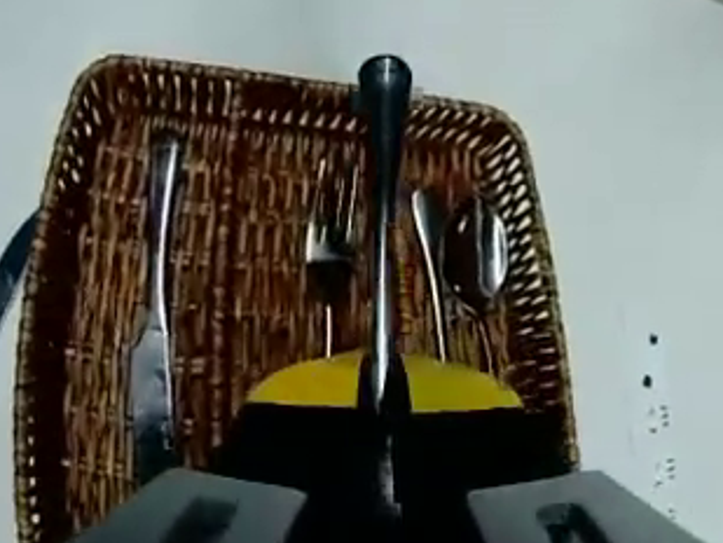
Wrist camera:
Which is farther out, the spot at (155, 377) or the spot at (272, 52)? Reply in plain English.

Between the spot at (155, 377) and the spot at (272, 52), the one lying at greater depth is the spot at (272, 52).

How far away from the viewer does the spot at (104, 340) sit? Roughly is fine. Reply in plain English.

The depth at the spot at (104, 340) is 23 centimeters.

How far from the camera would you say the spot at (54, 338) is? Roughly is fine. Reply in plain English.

The depth at the spot at (54, 338) is 20 centimeters.

